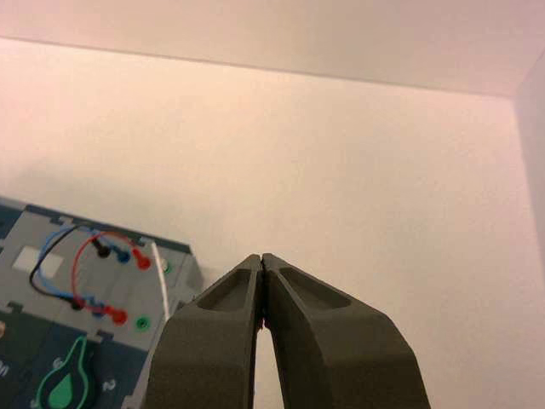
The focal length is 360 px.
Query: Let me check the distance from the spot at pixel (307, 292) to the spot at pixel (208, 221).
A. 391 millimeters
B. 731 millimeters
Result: A
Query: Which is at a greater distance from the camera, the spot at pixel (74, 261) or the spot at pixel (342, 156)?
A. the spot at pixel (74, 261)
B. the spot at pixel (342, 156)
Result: B
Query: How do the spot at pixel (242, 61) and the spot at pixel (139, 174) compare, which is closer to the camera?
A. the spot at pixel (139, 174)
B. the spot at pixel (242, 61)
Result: A
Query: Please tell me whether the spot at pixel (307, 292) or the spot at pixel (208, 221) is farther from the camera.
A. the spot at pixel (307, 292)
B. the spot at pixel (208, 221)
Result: B
